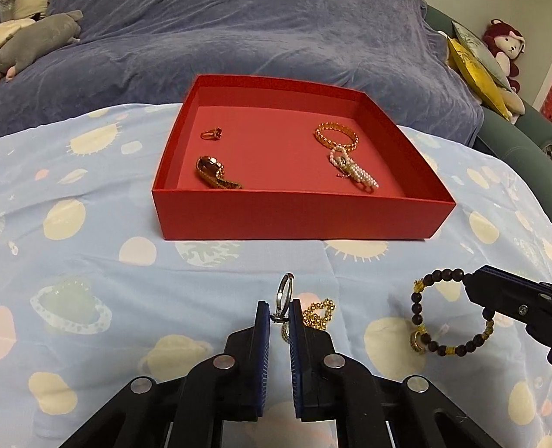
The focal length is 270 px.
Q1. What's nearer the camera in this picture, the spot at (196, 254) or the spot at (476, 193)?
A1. spot at (196, 254)

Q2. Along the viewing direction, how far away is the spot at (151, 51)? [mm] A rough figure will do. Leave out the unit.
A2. 613

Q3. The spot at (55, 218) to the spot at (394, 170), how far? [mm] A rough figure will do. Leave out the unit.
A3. 356

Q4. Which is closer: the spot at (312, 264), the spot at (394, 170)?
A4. spot at (312, 264)

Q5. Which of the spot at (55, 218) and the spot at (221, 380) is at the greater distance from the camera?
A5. spot at (55, 218)

